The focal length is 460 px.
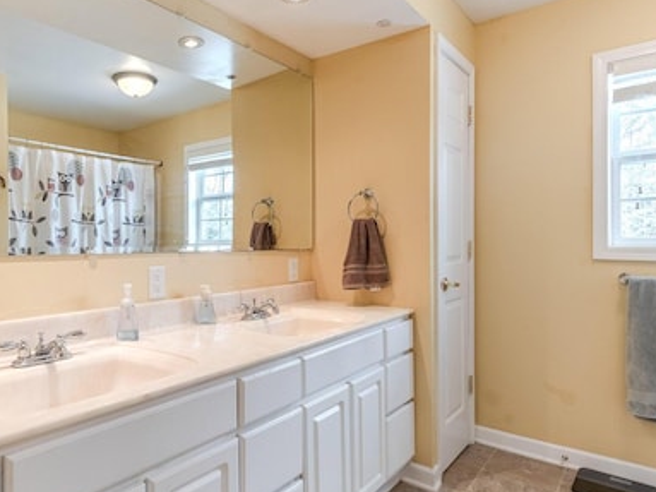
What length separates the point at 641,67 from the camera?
2531mm

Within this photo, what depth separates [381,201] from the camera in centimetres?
241

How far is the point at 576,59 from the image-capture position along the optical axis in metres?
2.64

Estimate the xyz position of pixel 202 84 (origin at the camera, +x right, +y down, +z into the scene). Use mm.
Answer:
(-565, -718, 1994)

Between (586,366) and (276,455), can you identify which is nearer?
(276,455)

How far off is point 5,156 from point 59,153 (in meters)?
0.19

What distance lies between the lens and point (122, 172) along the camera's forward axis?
1681mm

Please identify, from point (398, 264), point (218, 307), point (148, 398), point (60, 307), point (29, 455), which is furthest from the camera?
point (398, 264)

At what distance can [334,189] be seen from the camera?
2.55 meters

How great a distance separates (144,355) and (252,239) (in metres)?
1.05

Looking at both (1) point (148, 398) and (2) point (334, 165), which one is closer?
(1) point (148, 398)

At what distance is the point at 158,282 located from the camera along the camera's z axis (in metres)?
1.73

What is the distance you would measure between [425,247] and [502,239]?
28.7 inches

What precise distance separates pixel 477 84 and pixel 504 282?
3.73 ft

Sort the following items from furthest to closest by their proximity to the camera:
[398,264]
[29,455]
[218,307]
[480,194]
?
1. [480,194]
2. [398,264]
3. [218,307]
4. [29,455]

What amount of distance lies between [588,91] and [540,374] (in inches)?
58.2

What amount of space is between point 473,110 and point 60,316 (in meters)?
2.44

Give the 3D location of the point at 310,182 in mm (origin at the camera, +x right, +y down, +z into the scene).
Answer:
(-116, -351, 2594)

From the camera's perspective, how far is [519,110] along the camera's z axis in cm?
278

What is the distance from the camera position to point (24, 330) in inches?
49.0

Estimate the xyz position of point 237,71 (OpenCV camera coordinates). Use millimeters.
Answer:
(-439, -824, 2140)

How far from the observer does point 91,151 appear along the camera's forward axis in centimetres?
158
